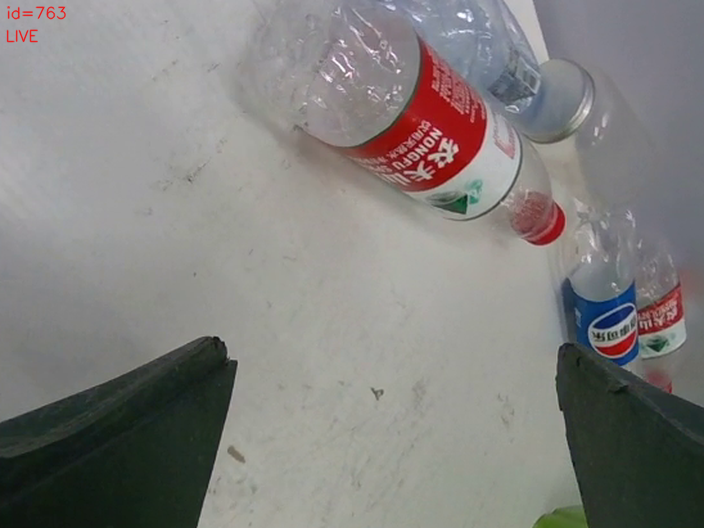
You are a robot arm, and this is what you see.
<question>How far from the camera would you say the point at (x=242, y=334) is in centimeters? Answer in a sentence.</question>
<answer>The point at (x=242, y=334) sits 25 cm from the camera.</answer>
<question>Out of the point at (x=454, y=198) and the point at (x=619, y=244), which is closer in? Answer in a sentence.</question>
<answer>Between the point at (x=454, y=198) and the point at (x=619, y=244), the one more in the foreground is the point at (x=454, y=198).</answer>
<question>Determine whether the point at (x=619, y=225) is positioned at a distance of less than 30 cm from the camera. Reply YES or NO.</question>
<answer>NO</answer>
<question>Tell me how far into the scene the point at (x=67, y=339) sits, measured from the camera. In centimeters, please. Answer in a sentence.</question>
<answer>The photo places the point at (x=67, y=339) at a depth of 20 cm.</answer>
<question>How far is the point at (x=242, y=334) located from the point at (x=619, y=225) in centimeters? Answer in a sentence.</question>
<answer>The Euclidean distance from the point at (x=242, y=334) to the point at (x=619, y=225) measures 35 cm.</answer>
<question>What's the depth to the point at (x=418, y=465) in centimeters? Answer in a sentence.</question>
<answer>In camera coordinates, the point at (x=418, y=465) has a depth of 35 cm.</answer>
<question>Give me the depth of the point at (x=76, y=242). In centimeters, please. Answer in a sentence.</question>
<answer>The depth of the point at (x=76, y=242) is 20 cm.</answer>
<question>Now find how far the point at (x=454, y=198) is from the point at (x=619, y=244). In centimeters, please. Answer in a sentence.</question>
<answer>Measured point to point, the point at (x=619, y=244) and the point at (x=454, y=198) are 26 cm apart.</answer>
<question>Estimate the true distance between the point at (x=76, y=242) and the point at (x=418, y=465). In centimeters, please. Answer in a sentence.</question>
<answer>The point at (x=76, y=242) and the point at (x=418, y=465) are 24 cm apart.</answer>
